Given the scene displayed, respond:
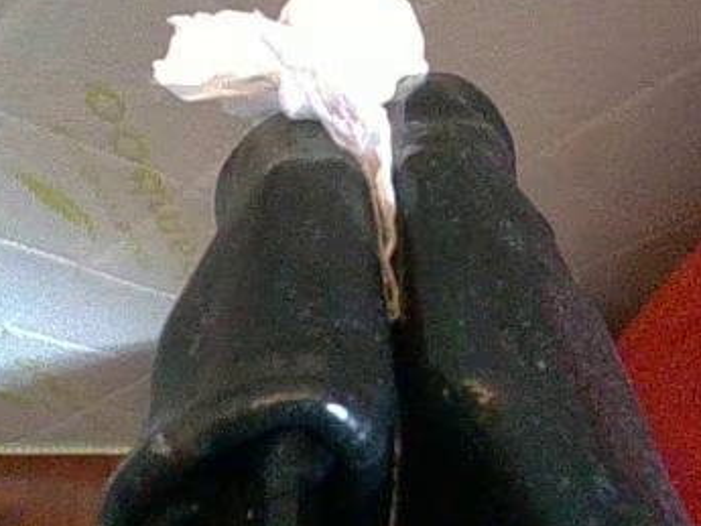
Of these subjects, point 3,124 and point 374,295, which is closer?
point 374,295

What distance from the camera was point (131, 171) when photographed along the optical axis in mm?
361

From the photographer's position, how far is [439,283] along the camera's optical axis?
0.203ft

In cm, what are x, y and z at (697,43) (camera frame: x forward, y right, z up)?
(29.0, 12.4, 7.9)

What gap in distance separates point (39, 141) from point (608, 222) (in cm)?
26.7

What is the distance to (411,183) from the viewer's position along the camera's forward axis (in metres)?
0.072

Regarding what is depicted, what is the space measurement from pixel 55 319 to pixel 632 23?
1.245ft

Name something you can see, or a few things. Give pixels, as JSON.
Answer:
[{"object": "crumpled white tissue", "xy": [307, 49]}]

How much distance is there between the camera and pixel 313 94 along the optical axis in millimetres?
80

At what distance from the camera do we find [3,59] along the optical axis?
0.291 metres

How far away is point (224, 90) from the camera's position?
8.5 centimetres

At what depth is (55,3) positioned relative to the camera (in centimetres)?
26.6

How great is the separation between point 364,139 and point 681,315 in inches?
11.51

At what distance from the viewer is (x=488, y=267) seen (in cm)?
6.2

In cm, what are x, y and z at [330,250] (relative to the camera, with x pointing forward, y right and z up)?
(6.0, -0.2, 0.1)

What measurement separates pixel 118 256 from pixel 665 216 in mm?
279
